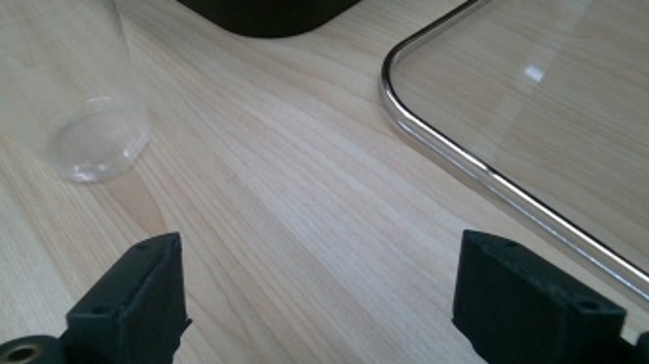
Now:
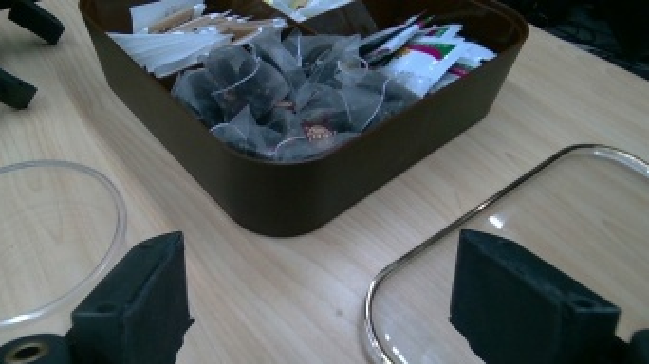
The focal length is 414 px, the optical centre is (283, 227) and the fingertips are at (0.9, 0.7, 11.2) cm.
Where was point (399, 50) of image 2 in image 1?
out of view
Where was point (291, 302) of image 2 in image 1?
[301, 90]
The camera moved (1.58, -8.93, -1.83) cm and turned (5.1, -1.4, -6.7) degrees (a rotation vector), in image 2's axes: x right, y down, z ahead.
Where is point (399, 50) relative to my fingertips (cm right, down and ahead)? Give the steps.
Match in image 1: out of view, so can't triangulate
Estimated depth ≈ 31.0 cm
Right of the camera = (x − centre x) × depth ÷ focal length = (399 − 283) × 31.0 ÷ 414 = 8.7 cm
Down from the camera = (y − centre y) × depth ÷ focal length = (50 − 227) × 31.0 ÷ 414 = -13.3 cm
From the fingertips = (right, down, depth) − fingertips = (8.7, -13.3, 31.0) − (0.9, 0.7, 11.2) = (7.8, -14.0, 19.8) cm
Between the fingers? no
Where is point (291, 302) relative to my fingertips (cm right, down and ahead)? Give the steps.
Match in image 1: (301, 90)
Lens distortion: small
With the camera's turn undone = (301, 90) rotated by (-5.1, 1.4, 6.7) degrees = (324, 133)
Disparity in y = 133 − 302 = -169 px
Pixels from centre = 133 − 227 = -94 px
Depth = (focal length × move down − pixels from centre × move ahead) ÷ disparity = (414 × (-8.93) − (-94) × (-1.83)) ÷ (-169) = (-3697.02 − 172.02) ÷ (-169) = -3869.04 ÷ (-169) = 22.9 cm
Right of the camera = (x − centre x) × depth ÷ focal length = (291 − 283) × 22.9 ÷ 414 = 0.4 cm
Down from the camera = (y − centre y) × depth ÷ focal length = (302 − 227) × 22.9 ÷ 414 = 4.1 cm
From the fingertips = (right, down, depth) − fingertips = (0.4, 4.1, 22.9) − (0.9, 0.7, 11.2) = (-0.5, 3.4, 11.7) cm
Between the fingers? no
